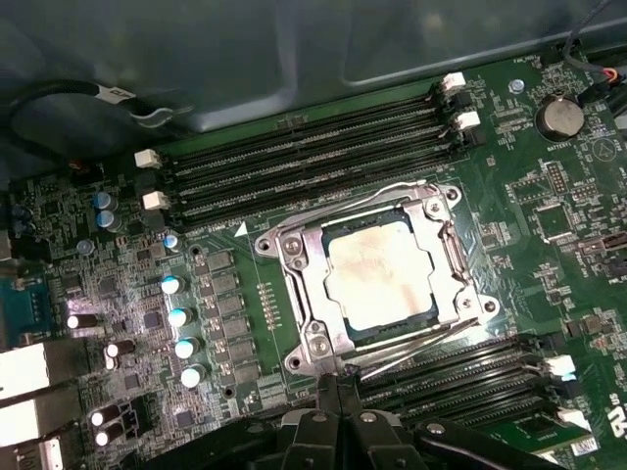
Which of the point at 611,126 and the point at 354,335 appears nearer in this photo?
the point at 354,335

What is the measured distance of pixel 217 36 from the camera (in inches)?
5.43

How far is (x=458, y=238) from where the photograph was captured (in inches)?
7.40

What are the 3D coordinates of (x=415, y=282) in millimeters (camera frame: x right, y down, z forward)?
(47, 19, 177)

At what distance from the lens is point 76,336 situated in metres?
0.18

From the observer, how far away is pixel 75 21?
0.12 metres

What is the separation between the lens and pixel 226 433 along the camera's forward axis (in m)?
0.10

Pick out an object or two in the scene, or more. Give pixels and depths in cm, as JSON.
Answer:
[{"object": "socket", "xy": [295, 250], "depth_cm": 18.1}]

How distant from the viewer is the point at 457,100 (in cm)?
18.1

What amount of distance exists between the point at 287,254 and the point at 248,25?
0.309 feet

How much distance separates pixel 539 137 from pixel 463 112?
4.9 centimetres

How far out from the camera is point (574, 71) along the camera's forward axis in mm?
205

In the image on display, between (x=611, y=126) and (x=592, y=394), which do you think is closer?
(x=592, y=394)

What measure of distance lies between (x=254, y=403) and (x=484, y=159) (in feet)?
0.53

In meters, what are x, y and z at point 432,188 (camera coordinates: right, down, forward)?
(0.058, -0.025, 0.188)

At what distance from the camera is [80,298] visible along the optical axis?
0.592ft

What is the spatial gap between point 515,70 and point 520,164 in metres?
0.05
